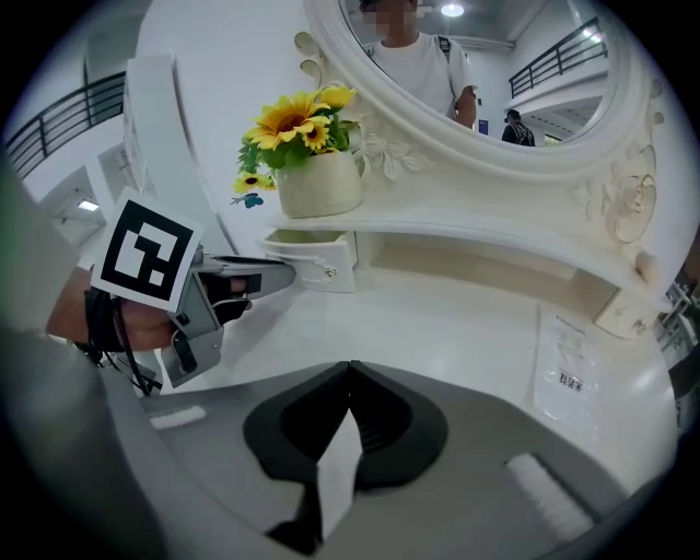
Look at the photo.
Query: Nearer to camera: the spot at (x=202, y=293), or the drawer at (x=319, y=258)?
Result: The spot at (x=202, y=293)
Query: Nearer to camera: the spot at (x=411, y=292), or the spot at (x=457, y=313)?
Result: The spot at (x=457, y=313)
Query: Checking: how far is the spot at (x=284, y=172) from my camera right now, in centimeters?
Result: 18.1 cm
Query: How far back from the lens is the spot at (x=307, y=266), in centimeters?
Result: 20.9 cm
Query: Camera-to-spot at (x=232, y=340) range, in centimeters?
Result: 18.7 cm
